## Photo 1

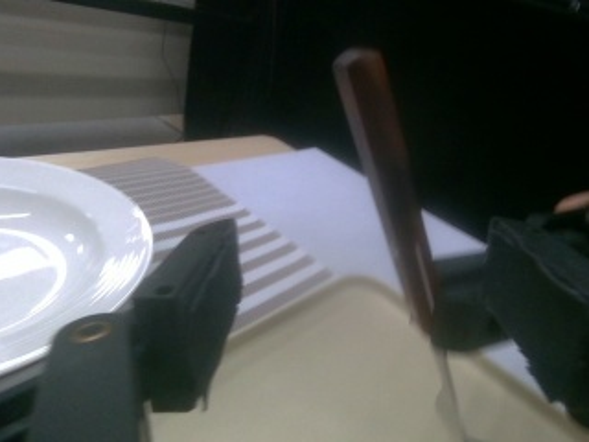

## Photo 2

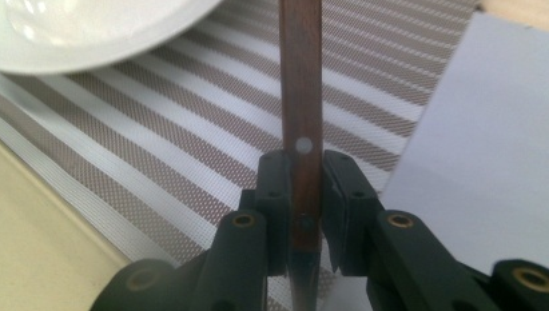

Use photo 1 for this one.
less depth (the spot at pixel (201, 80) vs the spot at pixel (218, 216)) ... the spot at pixel (218, 216)
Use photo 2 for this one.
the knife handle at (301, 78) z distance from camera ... 0.09 m
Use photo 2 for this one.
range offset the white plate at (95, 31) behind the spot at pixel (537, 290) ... 0.16 m
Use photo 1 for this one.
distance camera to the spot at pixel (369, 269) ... 0.38 m
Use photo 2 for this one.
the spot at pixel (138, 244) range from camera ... 0.14 m
